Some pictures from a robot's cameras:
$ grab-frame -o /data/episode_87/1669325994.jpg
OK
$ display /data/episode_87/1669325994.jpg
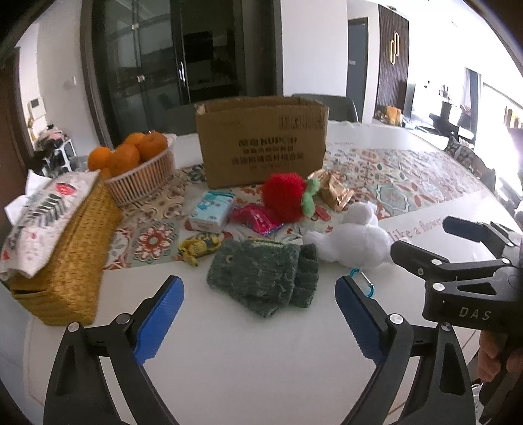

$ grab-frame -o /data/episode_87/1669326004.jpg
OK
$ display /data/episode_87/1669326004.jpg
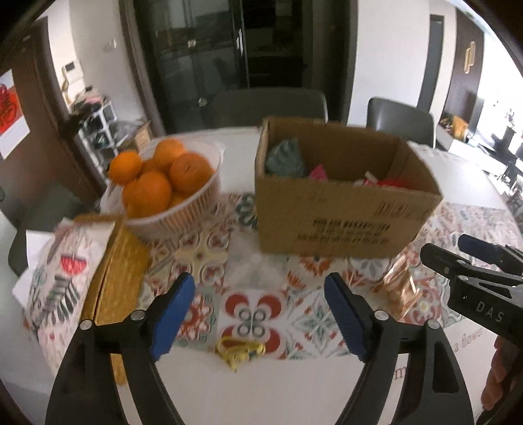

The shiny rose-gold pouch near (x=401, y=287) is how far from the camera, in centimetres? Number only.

22.3

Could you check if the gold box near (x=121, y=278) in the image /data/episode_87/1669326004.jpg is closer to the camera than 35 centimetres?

yes

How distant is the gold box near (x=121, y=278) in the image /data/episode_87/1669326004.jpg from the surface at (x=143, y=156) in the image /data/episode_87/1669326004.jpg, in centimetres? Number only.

30.6

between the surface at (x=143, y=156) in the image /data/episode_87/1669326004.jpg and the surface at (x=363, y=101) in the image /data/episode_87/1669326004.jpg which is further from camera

surface at (x=363, y=101) in the image /data/episode_87/1669326004.jpg

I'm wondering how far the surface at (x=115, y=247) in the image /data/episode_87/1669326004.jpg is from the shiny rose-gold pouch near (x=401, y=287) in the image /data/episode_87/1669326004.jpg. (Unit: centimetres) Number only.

40.6

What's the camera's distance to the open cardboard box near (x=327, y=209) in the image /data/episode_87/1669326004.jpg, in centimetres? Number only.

21.0

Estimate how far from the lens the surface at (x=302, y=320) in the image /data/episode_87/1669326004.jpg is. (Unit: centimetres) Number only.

24.3

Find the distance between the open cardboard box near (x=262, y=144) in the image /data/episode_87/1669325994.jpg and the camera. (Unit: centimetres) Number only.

33.1

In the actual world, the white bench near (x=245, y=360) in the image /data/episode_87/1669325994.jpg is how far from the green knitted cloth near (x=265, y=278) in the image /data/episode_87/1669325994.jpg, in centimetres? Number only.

9.2

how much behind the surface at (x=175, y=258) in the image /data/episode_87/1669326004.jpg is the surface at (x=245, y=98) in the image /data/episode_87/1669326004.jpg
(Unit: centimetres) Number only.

22.3

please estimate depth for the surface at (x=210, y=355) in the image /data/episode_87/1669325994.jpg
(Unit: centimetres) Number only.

17.3

